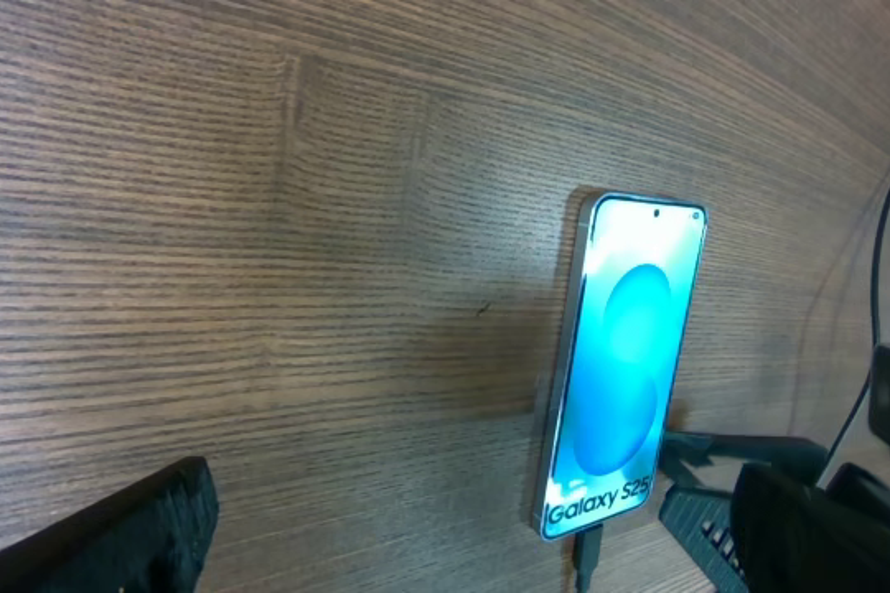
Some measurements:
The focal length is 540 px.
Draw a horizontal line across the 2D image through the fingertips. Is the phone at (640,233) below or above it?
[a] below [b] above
[b] above
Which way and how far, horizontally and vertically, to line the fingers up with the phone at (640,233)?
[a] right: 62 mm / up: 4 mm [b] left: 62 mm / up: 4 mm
[a] right: 62 mm / up: 4 mm
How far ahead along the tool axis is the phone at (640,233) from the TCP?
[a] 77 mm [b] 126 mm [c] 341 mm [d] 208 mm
[b] 126 mm
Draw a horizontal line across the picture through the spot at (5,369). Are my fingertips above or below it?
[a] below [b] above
[a] below
